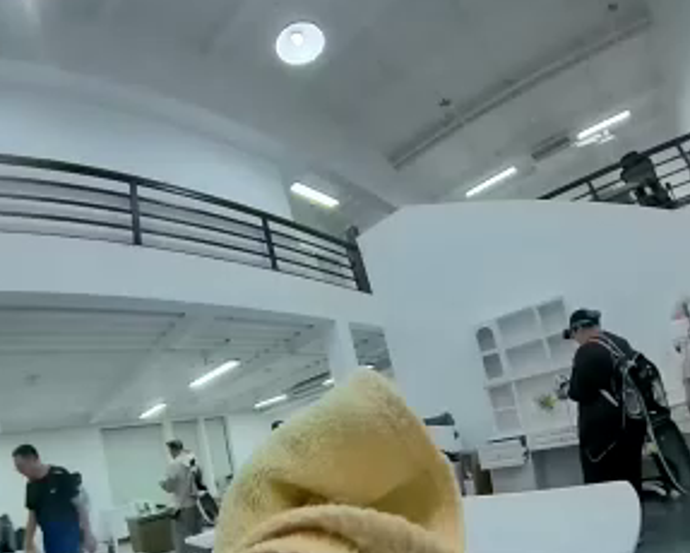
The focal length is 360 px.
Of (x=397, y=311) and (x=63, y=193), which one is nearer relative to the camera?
(x=63, y=193)

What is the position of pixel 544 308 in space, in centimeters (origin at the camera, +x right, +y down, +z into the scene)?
(192.6, 21.2, 353.2)

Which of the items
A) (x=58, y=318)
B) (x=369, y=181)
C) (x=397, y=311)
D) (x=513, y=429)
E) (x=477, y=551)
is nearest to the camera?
(x=477, y=551)

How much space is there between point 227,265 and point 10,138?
230.7 cm

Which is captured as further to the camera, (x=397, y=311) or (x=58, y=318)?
(x=397, y=311)

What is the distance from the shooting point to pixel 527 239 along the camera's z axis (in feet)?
12.563

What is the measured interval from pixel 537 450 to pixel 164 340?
4.052 meters

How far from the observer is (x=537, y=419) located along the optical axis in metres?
3.341

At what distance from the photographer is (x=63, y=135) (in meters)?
2.938

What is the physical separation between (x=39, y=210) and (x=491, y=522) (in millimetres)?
3396

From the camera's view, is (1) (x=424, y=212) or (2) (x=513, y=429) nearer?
(2) (x=513, y=429)

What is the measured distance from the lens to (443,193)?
8.975 meters

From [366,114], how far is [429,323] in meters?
3.978

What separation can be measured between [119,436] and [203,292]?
4.559m

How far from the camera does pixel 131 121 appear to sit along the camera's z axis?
3.638m

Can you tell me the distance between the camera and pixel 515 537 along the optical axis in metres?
0.713

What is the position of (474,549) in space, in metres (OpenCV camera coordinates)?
(0.326, 0.566, 0.660)

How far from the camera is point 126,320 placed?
3118 mm

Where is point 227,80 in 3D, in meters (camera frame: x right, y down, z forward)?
(-1.369, -2.619, 4.680)

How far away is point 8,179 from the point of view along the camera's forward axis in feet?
7.193

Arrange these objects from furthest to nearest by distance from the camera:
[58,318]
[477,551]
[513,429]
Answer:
[513,429] > [58,318] > [477,551]

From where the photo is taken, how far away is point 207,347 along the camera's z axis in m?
4.326

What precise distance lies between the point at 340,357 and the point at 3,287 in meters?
3.203
